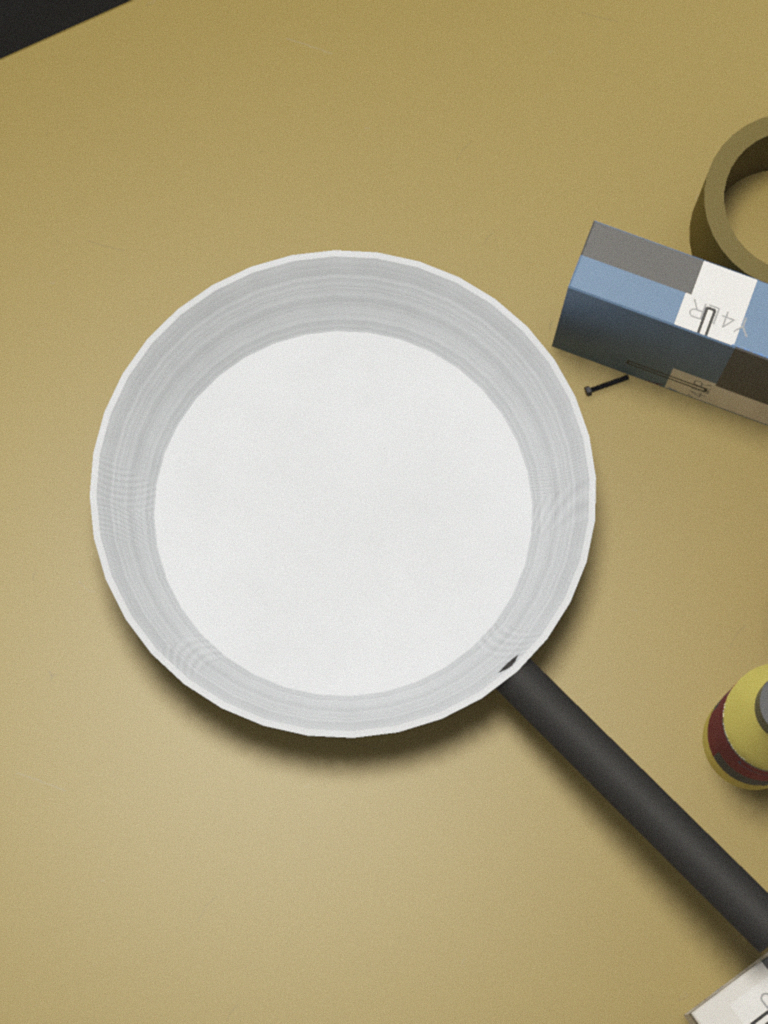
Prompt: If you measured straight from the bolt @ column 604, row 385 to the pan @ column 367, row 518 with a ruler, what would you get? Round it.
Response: 5 in

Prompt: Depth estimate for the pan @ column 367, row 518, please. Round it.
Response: 42 in

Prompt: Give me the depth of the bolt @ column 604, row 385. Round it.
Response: 43 in

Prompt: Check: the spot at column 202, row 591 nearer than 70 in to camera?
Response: yes

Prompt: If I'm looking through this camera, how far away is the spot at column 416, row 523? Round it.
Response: 42 in

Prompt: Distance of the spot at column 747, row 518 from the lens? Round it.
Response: 42 in

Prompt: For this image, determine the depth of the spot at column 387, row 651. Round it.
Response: 41 in

